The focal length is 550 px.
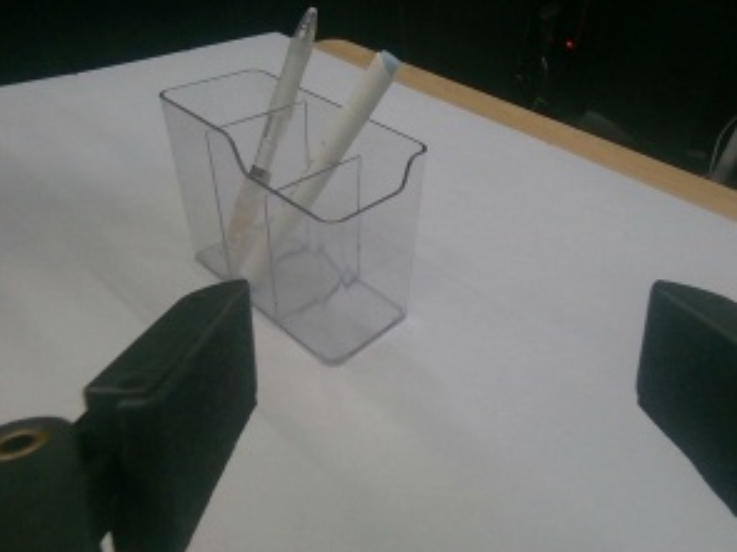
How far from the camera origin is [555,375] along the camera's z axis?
274 millimetres

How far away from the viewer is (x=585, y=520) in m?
0.214

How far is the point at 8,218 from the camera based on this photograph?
1.168ft

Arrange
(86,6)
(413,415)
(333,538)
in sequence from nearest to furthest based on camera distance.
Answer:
(333,538)
(413,415)
(86,6)

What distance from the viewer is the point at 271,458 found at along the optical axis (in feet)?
0.759

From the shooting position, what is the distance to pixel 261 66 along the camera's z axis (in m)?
0.606

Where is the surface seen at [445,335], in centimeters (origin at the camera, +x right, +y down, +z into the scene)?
(4.2, 3.2, 29.2)

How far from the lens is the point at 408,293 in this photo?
29.2cm

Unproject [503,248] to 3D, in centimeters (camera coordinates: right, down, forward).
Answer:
(9.0, -1.8, 35.8)

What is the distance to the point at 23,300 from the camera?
299 millimetres

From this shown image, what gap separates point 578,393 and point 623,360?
3.9 centimetres

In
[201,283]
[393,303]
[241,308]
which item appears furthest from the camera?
[201,283]

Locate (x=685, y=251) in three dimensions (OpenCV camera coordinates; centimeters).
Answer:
(21.9, -1.7, 36.5)

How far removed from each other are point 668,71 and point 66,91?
6.241 ft

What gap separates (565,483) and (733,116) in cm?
189.6

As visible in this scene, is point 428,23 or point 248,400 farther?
point 428,23

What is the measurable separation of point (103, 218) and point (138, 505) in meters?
0.339

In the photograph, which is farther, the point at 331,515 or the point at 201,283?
the point at 201,283

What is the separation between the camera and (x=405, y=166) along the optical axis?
23.4cm

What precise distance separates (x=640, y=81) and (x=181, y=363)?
219.3 centimetres

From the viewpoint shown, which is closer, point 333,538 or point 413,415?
point 333,538

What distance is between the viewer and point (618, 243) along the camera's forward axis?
0.369 meters

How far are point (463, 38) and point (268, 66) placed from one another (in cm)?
125.7
